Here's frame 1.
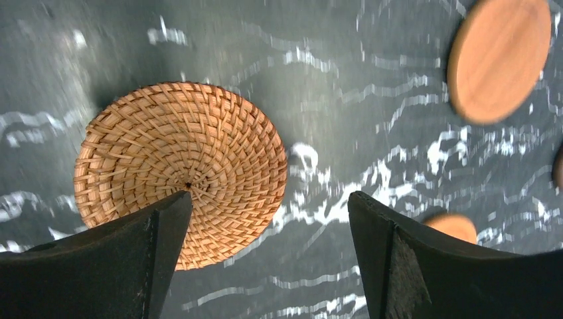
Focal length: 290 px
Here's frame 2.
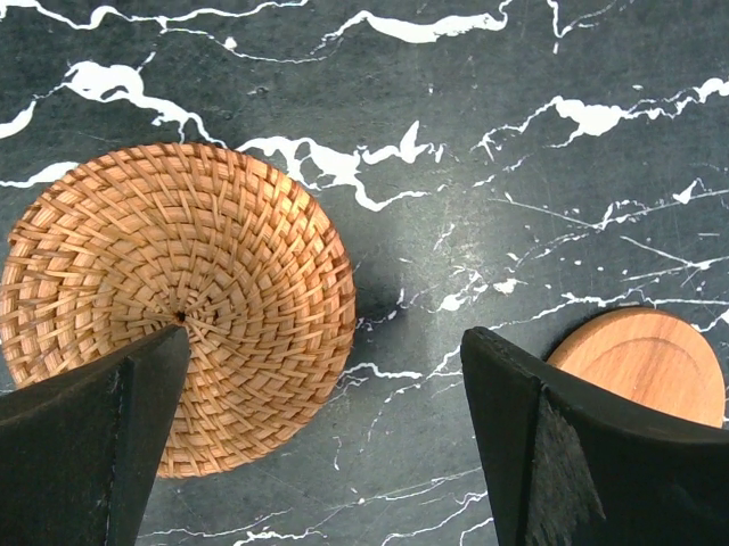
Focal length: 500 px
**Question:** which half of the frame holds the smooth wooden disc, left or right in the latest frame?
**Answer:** right

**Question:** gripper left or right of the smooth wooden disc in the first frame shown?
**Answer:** left

